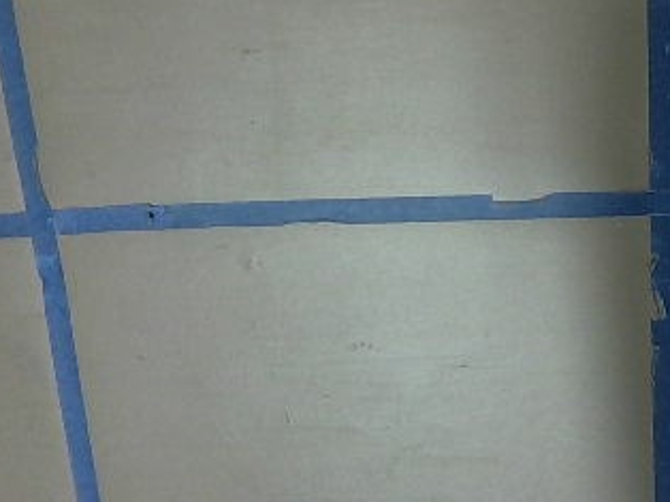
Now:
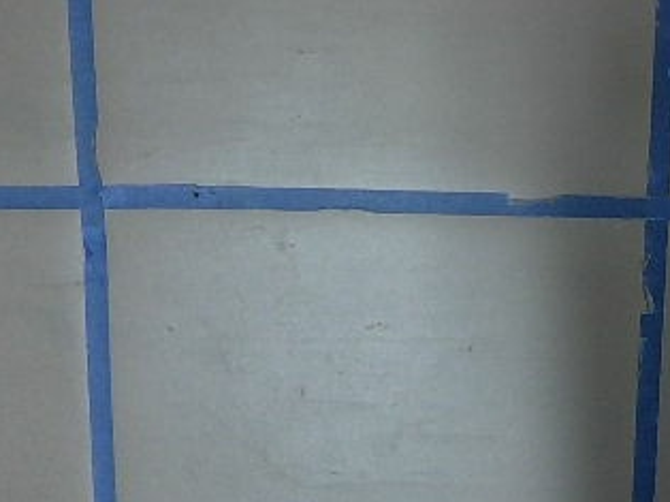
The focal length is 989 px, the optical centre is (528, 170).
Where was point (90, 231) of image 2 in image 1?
[44, 259]
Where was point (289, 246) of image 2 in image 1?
[256, 265]
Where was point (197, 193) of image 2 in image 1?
[152, 213]
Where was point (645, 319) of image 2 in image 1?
[656, 325]
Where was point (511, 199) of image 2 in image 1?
[495, 201]
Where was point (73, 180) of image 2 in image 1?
[19, 206]
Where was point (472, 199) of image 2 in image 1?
[452, 204]
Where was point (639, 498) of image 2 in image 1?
out of view
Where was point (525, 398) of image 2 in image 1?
[529, 416]
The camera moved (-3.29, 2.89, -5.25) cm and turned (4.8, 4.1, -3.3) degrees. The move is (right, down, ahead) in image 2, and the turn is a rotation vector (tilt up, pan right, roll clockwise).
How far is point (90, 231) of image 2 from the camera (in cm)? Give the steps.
In image 1: (44, 259)
Lens distortion: small
Without the rotation = (44, 259) rotated by (-4.8, -4.1, 3.3) degrees = (-60, 317)
Shift in x = -60 - 90 = -150 px
Pixels from centre = -60 - 528 = -588 px
Depth = (focal length * move right - pixels from centre * move ahead) / shift = (989 * (-3.29) - (-588) * (-5.25)) / (-150) = (-3253.81 - 3087) / (-150) = -6340.81 / (-150) = 42.3 cm
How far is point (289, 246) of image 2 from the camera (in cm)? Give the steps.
In image 1: (256, 265)
Lens distortion: small
Without the rotation = (256, 265) rotated by (-4.8, -4.1, 3.3) degrees = (167, 334)
Shift in x = 167 - 289 = -122 px
Pixels from centre = 167 - 528 = -361 px
Depth = (focal length * move right - pixels from centre * move ahead) / shift = (989 * (-3.29) - (-361) * (-5.25)) / (-122) = (-3253.81 - 1895.25) / (-122) = -5149.06 / (-122) = 42.2 cm
